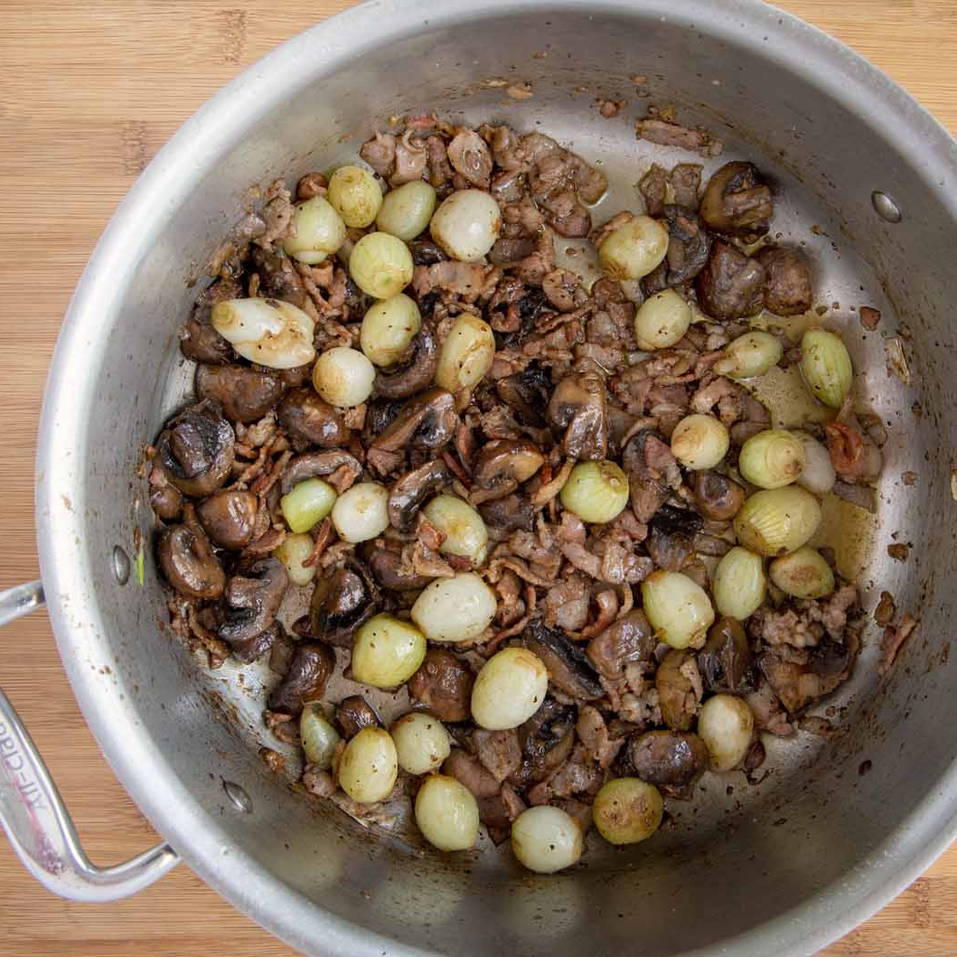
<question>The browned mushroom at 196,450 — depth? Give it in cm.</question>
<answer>46.6 cm</answer>
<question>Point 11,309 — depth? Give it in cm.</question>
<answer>48.5 cm</answer>
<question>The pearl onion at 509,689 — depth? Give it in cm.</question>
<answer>46.8 cm</answer>
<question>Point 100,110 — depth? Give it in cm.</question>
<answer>48.4 cm</answer>
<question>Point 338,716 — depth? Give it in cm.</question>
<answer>48.4 cm</answer>
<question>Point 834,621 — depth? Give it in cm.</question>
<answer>49.5 cm</answer>
